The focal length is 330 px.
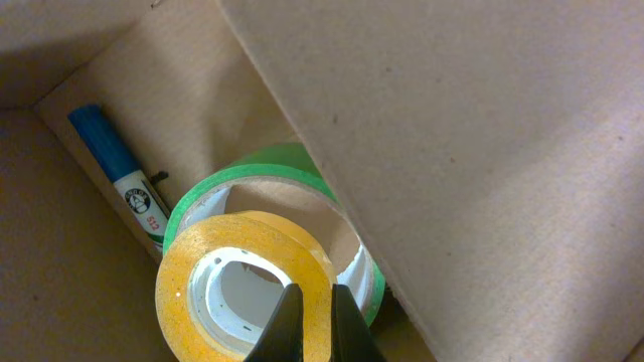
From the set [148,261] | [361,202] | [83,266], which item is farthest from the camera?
[148,261]

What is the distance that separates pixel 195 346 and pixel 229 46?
0.129 meters

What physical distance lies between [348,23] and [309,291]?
0.074m

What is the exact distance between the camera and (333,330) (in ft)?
0.257

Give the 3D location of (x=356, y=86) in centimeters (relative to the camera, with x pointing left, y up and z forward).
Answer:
(-0.8, 2.0, 7.1)

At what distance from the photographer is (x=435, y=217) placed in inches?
2.96

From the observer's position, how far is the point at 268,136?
0.166 metres

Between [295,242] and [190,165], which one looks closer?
[295,242]

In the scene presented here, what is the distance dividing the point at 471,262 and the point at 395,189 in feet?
0.087

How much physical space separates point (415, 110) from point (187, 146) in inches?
5.26

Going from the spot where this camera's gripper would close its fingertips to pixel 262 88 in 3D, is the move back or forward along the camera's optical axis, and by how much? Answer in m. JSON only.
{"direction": "forward", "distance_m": 0.066}

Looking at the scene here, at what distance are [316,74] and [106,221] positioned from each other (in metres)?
0.163

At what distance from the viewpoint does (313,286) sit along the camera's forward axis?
0.099 meters

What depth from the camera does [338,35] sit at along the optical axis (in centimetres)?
6.9

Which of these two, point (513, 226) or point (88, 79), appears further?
point (88, 79)

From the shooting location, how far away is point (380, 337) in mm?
144

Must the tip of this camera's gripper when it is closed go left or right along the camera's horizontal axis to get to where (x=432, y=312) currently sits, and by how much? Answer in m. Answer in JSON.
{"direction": "right", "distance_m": 0.026}

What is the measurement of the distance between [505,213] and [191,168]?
149 millimetres

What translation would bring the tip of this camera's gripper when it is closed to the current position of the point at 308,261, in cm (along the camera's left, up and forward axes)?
(0.3, 1.0, 0.5)

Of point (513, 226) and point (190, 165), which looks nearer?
point (513, 226)

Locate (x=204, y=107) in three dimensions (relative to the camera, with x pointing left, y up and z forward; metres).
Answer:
(0.058, 0.037, 0.165)

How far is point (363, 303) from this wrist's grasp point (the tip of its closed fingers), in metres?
0.046

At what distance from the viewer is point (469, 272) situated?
77mm

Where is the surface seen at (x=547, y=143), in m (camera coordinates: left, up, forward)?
(-0.060, 0.010, 0.084)

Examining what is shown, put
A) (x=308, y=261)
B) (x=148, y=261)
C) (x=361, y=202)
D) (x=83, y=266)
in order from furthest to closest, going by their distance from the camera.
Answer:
1. (x=148, y=261)
2. (x=83, y=266)
3. (x=308, y=261)
4. (x=361, y=202)

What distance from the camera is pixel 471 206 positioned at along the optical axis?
0.078 m

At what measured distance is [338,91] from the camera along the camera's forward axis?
0.229ft
